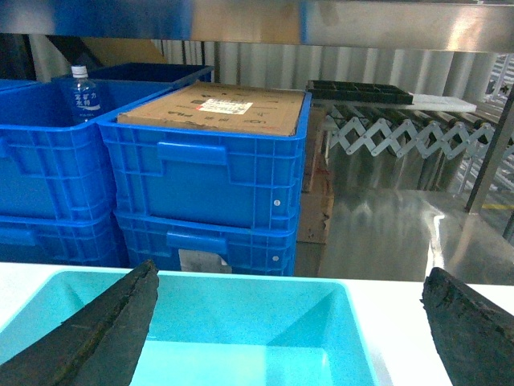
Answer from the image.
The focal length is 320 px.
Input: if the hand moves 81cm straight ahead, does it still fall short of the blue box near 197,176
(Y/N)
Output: N
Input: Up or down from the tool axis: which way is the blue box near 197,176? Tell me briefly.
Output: You'd move down.
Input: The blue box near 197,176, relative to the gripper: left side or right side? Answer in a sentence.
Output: Relative to the gripper, the blue box near 197,176 is on the left.
